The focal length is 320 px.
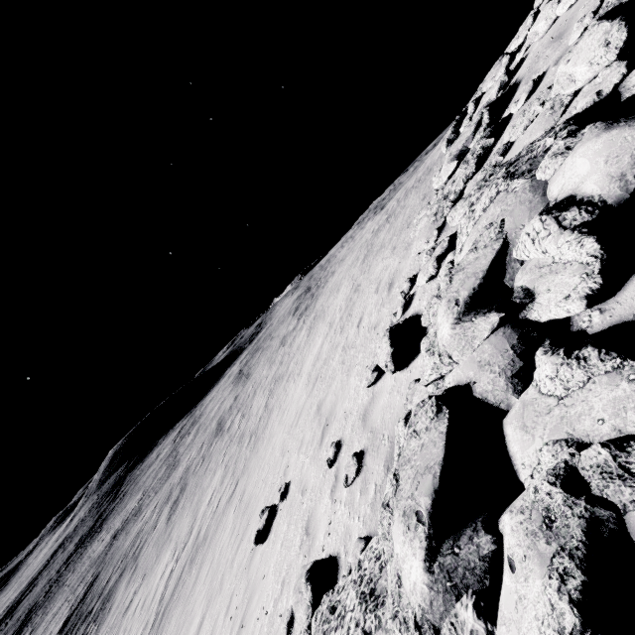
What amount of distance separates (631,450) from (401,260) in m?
8.41

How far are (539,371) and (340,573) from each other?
3.50 m

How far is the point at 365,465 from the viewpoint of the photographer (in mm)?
4633

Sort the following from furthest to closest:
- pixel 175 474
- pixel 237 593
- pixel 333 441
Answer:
pixel 175 474
pixel 237 593
pixel 333 441

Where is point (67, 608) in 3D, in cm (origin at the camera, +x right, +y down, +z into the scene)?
(-2736, 3193, 3481)

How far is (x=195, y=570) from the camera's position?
14.9 metres

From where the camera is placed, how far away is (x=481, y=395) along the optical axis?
2.57 m

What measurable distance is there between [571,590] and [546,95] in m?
6.20

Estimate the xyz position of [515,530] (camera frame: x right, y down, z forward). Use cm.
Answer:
(103, 110, 164)

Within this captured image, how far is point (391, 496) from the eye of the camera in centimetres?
260

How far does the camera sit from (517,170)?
12.3ft

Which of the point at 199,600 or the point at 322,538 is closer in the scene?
the point at 322,538

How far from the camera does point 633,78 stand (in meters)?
3.08

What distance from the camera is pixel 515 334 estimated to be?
8.50 feet

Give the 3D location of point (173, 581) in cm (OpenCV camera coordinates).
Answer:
(-802, 1469, 1764)

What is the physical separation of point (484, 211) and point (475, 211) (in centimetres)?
24

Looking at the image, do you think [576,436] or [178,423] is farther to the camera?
[178,423]

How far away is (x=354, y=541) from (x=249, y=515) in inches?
355

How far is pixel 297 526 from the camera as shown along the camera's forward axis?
6.39 m

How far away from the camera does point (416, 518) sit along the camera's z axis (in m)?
2.22

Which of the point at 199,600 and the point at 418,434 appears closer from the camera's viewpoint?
the point at 418,434

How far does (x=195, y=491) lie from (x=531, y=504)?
29.8m

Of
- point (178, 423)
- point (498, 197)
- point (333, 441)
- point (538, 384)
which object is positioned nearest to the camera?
point (538, 384)
